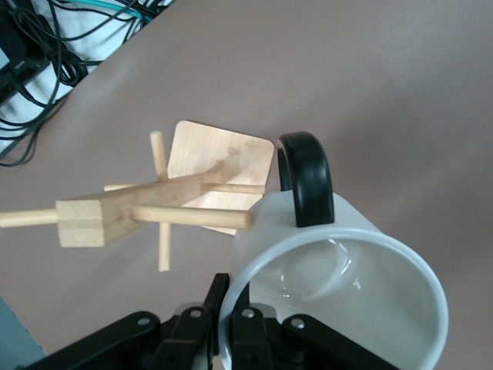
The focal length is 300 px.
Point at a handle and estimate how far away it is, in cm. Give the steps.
Pixel: (303, 165)
Edge pixels: (298, 132), (311, 225)
Apparent size = sqrt((311 - 298)^2 + (225 - 132)^2) = 94 px
True size ≈ 4.1 cm
Depth = focal length * true size / apparent size = 300 * 4.1 / 94 = 13.1 cm
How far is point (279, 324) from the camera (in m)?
0.118
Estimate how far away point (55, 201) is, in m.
0.526
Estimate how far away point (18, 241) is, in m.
0.541
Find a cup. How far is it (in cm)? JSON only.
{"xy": [312, 257], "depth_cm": 19.6}
